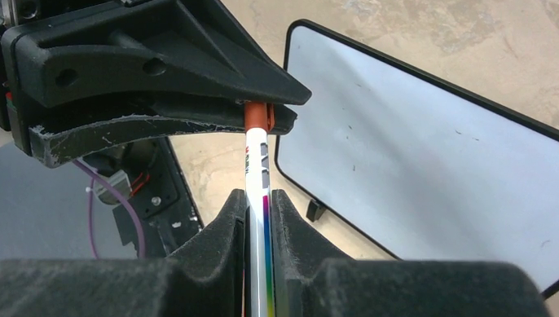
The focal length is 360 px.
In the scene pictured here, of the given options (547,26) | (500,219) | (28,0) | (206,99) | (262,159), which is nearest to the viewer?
(28,0)

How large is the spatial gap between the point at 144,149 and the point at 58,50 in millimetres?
447

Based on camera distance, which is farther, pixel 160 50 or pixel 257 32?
pixel 257 32

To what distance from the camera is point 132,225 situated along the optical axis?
532mm

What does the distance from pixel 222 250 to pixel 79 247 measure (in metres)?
0.577

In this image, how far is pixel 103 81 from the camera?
0.430ft

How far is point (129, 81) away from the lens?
0.138 meters

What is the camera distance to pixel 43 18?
4.88 inches

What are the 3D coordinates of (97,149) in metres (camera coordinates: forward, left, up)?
(0.157, 0.083, 0.004)

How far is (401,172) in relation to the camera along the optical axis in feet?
1.084

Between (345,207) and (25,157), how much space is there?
0.620 meters

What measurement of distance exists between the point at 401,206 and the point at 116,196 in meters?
0.413

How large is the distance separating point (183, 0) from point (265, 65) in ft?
0.163

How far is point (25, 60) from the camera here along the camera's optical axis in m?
0.110

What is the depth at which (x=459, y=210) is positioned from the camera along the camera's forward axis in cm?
30.7

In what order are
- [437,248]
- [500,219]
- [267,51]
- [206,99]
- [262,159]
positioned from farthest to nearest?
[267,51], [437,248], [500,219], [206,99], [262,159]

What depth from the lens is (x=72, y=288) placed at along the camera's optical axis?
3.1cm

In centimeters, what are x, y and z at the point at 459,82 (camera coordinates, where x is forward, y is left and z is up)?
(46.0, -23.0, 9.7)

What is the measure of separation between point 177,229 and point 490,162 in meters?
0.403

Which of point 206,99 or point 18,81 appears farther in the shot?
point 206,99

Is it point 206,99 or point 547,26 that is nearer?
point 206,99

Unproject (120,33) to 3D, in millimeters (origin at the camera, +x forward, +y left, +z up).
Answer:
(138, 64, 50)

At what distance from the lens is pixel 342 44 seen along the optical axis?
308mm
